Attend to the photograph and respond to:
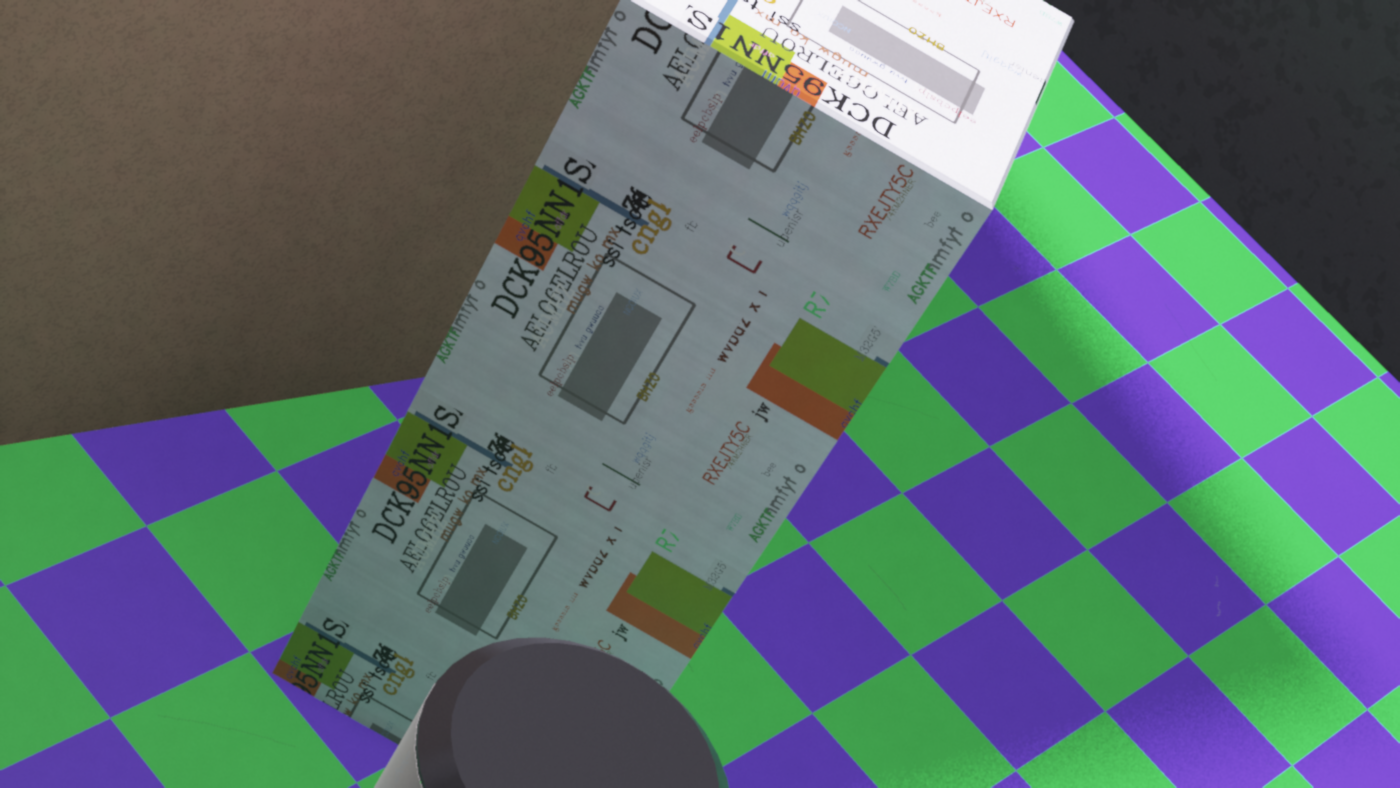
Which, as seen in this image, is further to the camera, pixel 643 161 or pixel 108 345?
pixel 108 345

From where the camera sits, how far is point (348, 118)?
1.994 ft

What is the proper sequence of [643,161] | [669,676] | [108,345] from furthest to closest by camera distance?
[108,345]
[669,676]
[643,161]

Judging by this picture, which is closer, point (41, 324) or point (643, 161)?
point (643, 161)

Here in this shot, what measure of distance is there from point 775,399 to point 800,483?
0.019 meters

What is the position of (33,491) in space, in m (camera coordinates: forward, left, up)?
(0.632, 0.141, -0.021)

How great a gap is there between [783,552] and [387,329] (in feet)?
0.361

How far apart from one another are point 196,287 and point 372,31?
0.074 meters

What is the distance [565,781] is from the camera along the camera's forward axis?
1.513 feet

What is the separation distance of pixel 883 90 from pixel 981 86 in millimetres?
22

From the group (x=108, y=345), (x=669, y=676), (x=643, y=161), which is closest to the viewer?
(x=643, y=161)

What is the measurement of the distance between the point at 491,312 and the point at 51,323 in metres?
0.114

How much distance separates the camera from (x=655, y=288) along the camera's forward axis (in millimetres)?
533

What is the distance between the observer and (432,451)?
1.880 feet

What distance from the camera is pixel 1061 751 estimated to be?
0.706 metres

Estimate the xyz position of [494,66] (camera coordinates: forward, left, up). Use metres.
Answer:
(0.619, 0.042, 0.068)

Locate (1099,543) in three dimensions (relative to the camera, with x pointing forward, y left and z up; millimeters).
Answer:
(761, -102, -38)

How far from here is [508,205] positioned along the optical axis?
663mm

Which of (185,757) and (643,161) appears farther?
(185,757)

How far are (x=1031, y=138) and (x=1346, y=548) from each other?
154mm

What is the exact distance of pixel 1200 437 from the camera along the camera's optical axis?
807mm

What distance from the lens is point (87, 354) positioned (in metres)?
0.626

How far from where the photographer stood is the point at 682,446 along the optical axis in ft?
1.813
